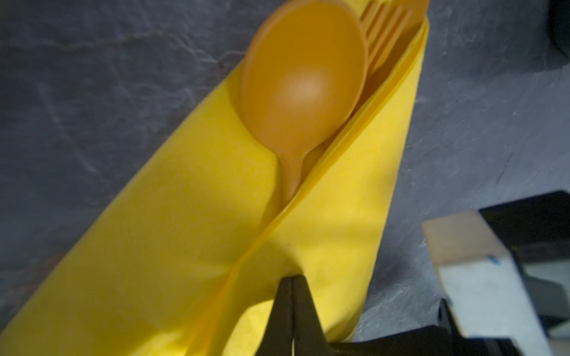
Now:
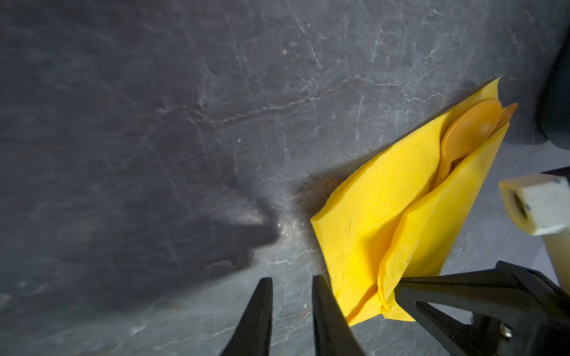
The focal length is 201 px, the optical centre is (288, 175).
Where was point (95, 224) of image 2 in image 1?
out of view
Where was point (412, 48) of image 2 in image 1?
out of view
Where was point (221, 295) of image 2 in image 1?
out of view
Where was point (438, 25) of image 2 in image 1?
out of view
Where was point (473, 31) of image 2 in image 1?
out of view
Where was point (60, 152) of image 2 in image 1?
out of view
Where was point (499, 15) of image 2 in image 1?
out of view
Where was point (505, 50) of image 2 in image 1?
out of view
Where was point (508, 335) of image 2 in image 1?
out of view
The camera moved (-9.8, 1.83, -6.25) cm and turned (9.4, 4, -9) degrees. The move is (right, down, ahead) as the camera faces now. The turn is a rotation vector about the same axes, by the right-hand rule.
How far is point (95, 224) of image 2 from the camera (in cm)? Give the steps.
In image 1: out of view, so can't triangulate
Estimated depth ≈ 7.1 cm
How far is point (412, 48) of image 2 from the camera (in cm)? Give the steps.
In image 1: out of view, so can't triangulate
Estimated depth ≈ 11.5 cm
